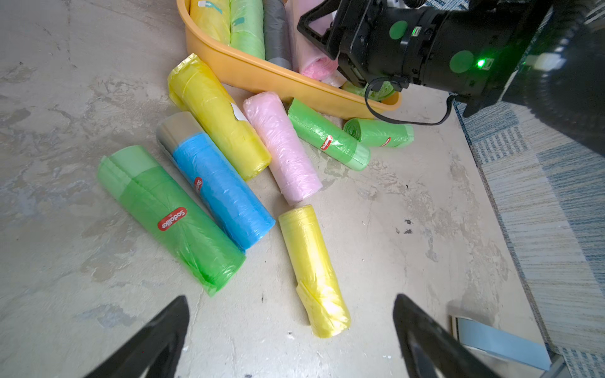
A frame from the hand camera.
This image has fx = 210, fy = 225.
### i need the depth for the grey roll near (277, 29)
I need it in mm. Number only.
299

### How far left or right should I steer the arm to line up with the grey roll near (277, 29)? I need it in mm. Number only. Positive means right.
-21

### how far is the big green roll near (170, 216) in front of gripper along the direction its pointing
I need it in mm. Number only.
91

### In gripper terms, how much left/right and up/down until the tool tip points at the storage box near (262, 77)? I need it in mm. Number only. Use signs: + is right and up.
(-37, 80)

### Please say distance from gripper finger tip until the blue roll near (222, 192). I need it in mm. Number only.
142

### For the pale yellow roll near (314, 272), what's the left/right correction for the gripper? I need it in mm. Number only. Count right as positive.
24

